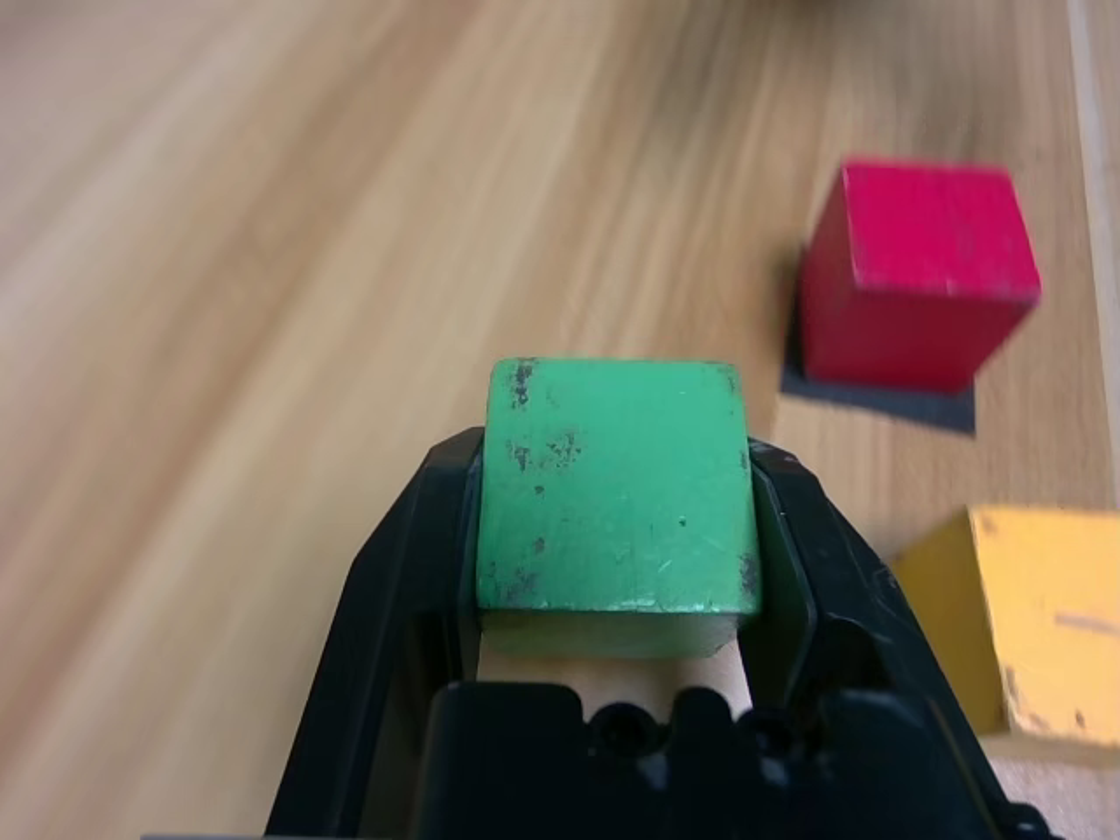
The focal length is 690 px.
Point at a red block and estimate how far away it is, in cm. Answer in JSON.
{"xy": [919, 275], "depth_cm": 14.6}
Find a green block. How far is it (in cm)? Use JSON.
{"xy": [620, 541], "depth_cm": 9.5}
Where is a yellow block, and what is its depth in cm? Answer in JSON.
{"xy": [1012, 587], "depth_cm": 11.4}
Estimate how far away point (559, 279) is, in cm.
20.0
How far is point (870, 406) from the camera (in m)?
0.174
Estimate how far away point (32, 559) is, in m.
0.163
